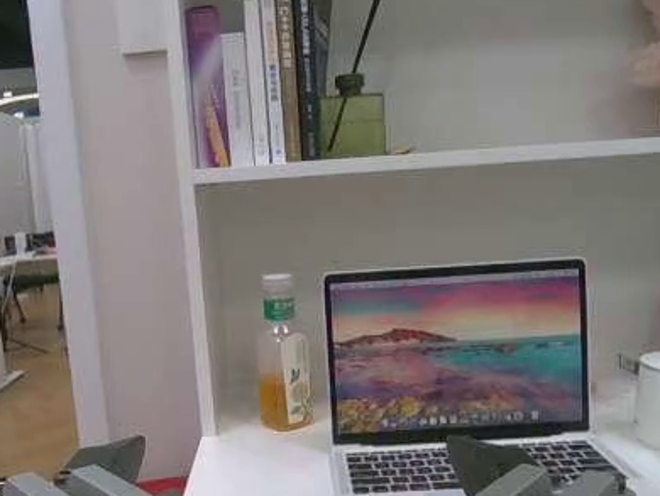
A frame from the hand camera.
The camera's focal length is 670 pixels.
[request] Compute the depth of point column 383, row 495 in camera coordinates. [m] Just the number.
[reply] 0.651
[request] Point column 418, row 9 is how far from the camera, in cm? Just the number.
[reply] 105.5
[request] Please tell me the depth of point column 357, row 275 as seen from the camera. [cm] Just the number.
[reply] 77.1
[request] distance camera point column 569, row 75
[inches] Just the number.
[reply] 42.6
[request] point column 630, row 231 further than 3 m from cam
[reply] no
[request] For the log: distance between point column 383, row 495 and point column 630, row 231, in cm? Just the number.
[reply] 68.1
